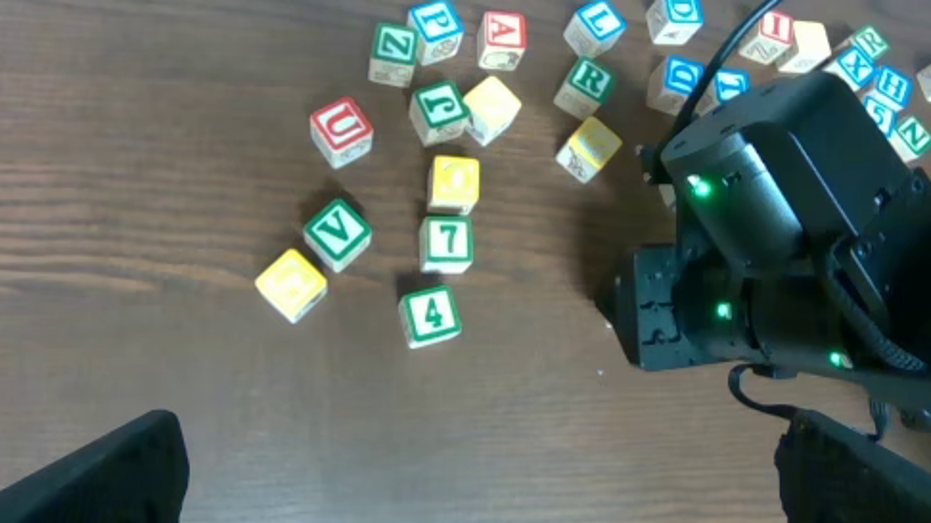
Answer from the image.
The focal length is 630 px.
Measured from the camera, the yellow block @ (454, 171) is 16.0 inches away.
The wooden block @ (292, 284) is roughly 1.3 inches across.
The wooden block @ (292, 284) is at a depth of 14.3 inches.
